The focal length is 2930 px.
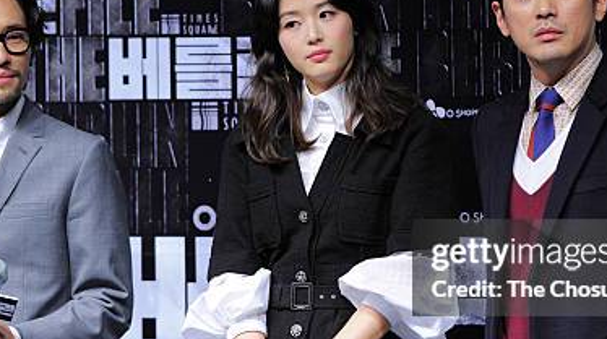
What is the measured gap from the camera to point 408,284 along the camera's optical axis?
7.33 m

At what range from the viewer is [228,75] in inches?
382

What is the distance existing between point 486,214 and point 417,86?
1809 mm

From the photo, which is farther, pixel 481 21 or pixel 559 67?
pixel 481 21

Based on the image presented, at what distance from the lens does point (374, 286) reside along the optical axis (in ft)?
23.7

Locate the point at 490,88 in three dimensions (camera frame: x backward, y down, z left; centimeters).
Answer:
(-943, -26, -60)

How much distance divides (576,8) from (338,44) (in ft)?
2.08

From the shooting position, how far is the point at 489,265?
7.75m

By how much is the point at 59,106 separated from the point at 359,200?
2555 mm

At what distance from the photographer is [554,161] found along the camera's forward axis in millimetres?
7547

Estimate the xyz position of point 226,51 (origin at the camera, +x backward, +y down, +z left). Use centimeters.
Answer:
(-966, -39, 25)

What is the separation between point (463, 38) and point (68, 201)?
1.97m

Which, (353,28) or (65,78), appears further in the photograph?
(65,78)

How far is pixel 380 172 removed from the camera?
755 cm

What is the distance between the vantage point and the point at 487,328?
7547 millimetres

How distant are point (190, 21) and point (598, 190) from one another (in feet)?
8.79

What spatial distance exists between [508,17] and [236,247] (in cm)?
96

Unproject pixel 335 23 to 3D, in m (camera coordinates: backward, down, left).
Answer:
(-7.76, -0.39, -0.08)

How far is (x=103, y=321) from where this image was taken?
7762mm

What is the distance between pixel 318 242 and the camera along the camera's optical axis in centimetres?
750
